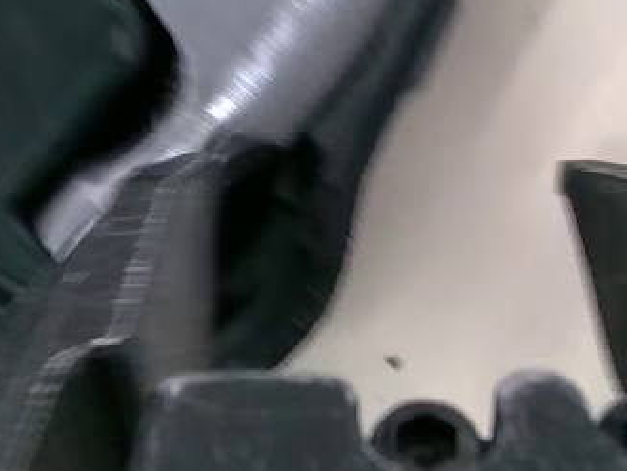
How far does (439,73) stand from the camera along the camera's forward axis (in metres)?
0.121

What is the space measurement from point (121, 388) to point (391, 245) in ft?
0.216

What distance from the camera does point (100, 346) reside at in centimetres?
6.6

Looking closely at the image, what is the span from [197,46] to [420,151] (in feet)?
0.136

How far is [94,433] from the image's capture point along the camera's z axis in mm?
67

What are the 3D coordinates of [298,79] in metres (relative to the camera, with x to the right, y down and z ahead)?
(-0.002, -0.021, 0.101)

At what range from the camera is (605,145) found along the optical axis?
0.382ft

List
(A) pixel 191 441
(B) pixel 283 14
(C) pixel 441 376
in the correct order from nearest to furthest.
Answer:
1. (A) pixel 191 441
2. (B) pixel 283 14
3. (C) pixel 441 376

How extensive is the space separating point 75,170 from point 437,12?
5.7cm

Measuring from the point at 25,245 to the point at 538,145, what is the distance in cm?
8.0

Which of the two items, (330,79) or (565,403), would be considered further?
(330,79)

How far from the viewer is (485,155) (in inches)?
4.74

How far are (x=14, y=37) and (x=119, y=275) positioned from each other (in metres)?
0.058

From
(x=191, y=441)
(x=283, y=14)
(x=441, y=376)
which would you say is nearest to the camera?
(x=191, y=441)

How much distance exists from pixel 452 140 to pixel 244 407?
0.249 feet

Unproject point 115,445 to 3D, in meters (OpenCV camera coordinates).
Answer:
(-0.017, 0.018, 0.069)

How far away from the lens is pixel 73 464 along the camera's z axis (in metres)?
0.066

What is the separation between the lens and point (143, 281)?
70mm

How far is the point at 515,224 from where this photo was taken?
0.120 metres

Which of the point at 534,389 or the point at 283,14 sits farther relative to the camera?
the point at 283,14

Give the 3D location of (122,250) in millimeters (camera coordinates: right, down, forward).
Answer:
(-19, 1, 76)

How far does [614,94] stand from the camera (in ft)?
0.379

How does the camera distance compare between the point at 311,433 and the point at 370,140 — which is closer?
the point at 311,433
